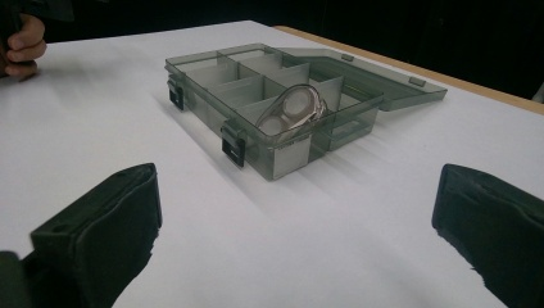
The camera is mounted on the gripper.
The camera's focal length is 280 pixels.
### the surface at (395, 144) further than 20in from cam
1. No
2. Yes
1

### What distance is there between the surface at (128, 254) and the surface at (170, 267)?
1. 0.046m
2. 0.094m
2

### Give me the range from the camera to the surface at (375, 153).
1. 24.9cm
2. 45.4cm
1

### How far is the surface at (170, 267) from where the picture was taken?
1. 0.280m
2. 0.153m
2

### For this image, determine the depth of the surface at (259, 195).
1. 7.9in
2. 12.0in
1

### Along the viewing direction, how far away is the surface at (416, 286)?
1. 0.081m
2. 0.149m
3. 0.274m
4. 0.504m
2

